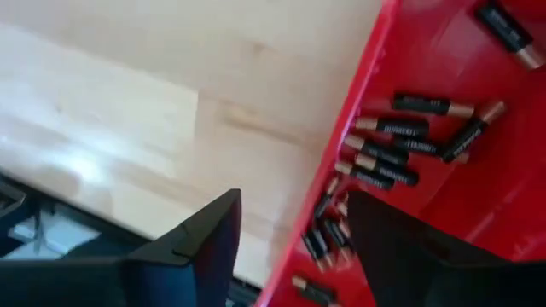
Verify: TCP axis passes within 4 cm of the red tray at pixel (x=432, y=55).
No

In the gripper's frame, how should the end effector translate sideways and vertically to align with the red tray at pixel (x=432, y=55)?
Right by 8.0 cm, up by 5.3 cm

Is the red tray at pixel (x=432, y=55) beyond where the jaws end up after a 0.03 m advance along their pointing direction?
Yes

